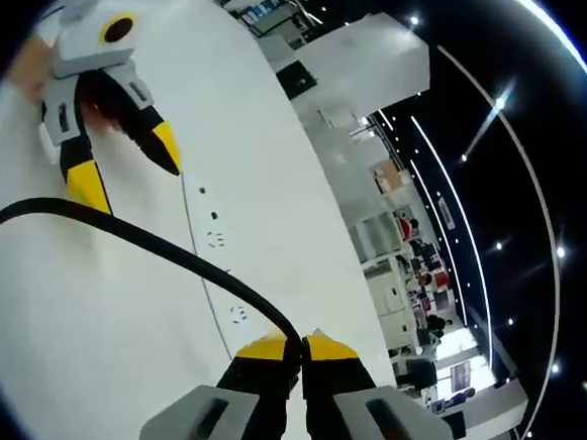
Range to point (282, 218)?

Looks like 0.38 m.

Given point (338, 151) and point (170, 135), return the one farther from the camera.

Point (338, 151), I'd say.

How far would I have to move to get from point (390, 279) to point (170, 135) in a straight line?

Close to 2.06 m.

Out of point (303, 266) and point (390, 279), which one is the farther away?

Point (390, 279), it's more distant.

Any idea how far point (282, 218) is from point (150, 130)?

Roughly 0.28 m in a straight line.

